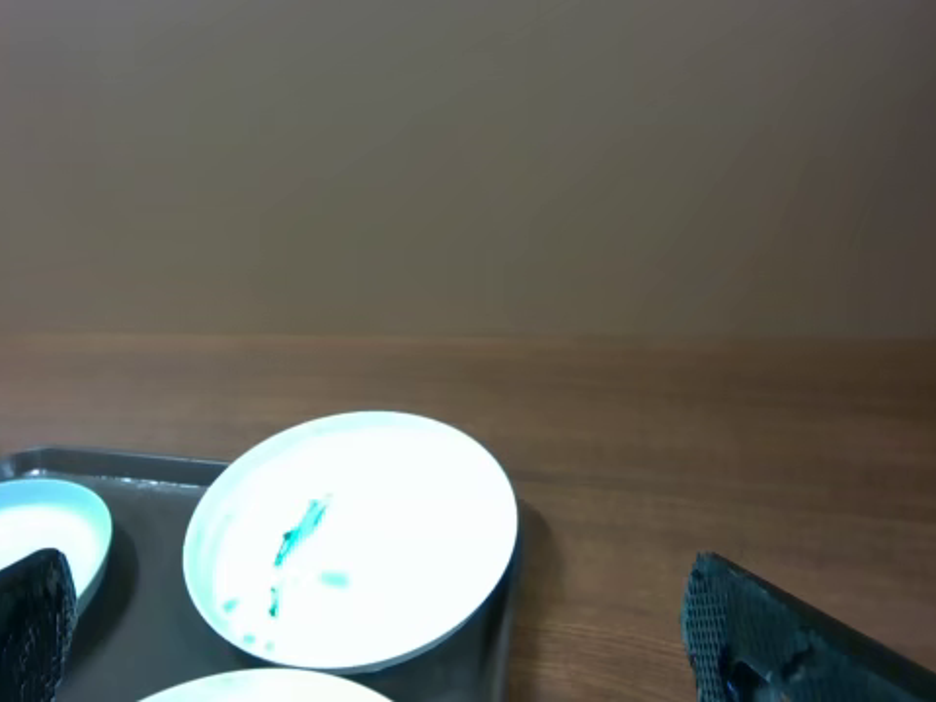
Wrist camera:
Can you confirm whether the round white shallow plate at <351, 535> is to the right of the gripper?
Answer:
no
Which direction on screen, down or up, brings the round white shallow plate at <351, 535> to the large dark grey-green rectangular tray at <147, 646>?
Answer:
down
Which way across the photo must the large dark grey-green rectangular tray at <147, 646> be dragged so that it reaches the round white shallow plate at <351, 535>? Answer right or left.
Answer:
right
